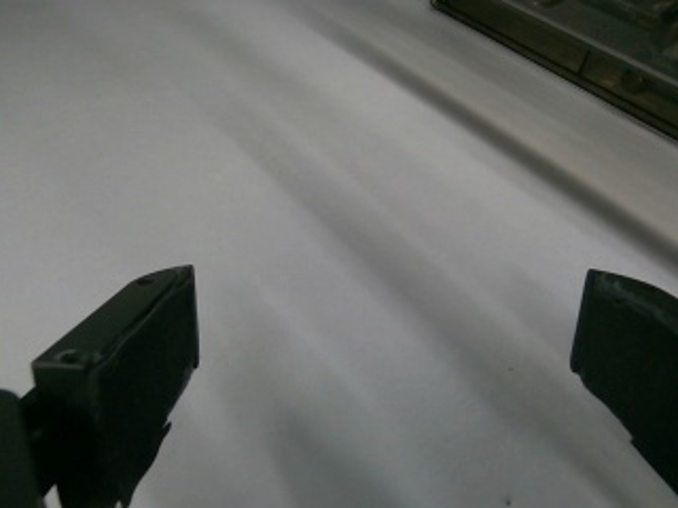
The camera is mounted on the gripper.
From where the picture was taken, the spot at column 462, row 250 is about 145 mm away.
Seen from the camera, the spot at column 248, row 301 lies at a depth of 139 mm.
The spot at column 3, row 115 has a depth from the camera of 192 mm.
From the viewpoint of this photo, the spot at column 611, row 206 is 152 mm away.
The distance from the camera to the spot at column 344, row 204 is 157 mm.
